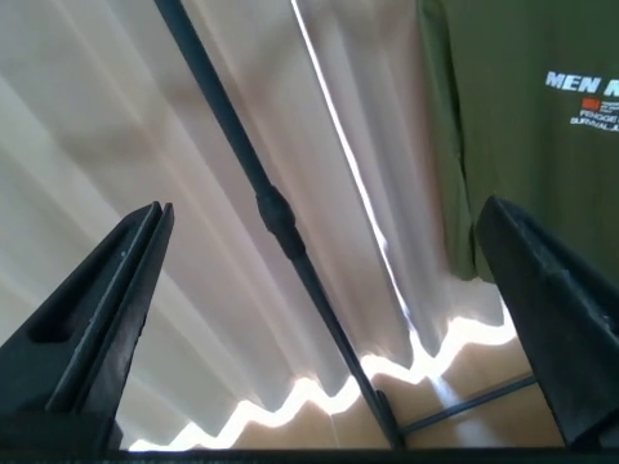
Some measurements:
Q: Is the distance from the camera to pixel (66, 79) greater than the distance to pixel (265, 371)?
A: nope
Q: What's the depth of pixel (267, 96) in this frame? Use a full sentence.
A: Pixel (267, 96) lies at roughly 62.5 cm from the camera.
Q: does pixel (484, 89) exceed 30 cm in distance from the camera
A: yep
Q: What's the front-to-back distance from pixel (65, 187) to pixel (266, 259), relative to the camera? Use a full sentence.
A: The range offset of pixel (266, 259) beyond pixel (65, 187) is 17.4 cm.
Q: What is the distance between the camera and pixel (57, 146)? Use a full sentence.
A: The range from the camera to pixel (57, 146) is 58.6 cm.
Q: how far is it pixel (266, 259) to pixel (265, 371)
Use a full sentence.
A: Measured in 3D, the distance from pixel (266, 259) to pixel (265, 371) is 41.0 cm.
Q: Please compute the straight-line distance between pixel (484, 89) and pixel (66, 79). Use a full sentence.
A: Between pixel (484, 89) and pixel (66, 79), the distance is 55.2 cm.
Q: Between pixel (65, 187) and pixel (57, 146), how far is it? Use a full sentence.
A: Pixel (65, 187) lies at a distance from pixel (57, 146) of about 7.2 cm.
